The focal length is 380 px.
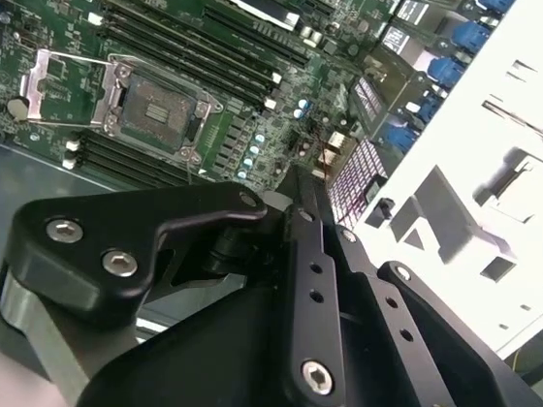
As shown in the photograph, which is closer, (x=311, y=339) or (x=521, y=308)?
(x=311, y=339)

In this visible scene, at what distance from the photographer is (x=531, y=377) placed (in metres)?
1.783

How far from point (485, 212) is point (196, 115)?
30.8 centimetres

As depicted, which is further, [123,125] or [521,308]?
[521,308]

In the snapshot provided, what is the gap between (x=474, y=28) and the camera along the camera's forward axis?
0.190 meters

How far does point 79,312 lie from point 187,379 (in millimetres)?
23

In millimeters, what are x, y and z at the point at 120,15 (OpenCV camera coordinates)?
(-119, -149, 304)

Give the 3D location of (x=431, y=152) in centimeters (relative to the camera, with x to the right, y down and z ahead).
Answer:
(8.1, -2.6, 19.3)

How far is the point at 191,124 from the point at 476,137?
0.868 feet

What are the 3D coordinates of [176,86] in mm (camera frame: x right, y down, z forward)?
(-81, -100, 331)

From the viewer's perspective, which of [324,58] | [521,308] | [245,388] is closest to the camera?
[245,388]

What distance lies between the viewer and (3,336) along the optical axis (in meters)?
0.078

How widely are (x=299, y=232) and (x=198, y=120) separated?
265mm

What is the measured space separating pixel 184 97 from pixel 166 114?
0.080 ft

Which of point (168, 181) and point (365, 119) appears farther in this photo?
point (168, 181)

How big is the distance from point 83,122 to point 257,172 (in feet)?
0.546

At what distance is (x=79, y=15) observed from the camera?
307 mm

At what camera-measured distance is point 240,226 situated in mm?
106

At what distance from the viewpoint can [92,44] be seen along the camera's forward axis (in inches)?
12.55

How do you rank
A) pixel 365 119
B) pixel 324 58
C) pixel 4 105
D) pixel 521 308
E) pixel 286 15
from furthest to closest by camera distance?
pixel 521 308, pixel 4 105, pixel 324 58, pixel 365 119, pixel 286 15

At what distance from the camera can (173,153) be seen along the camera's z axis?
36.5 centimetres

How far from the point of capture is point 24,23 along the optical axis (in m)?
0.306

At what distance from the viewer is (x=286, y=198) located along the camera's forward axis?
5.40 inches
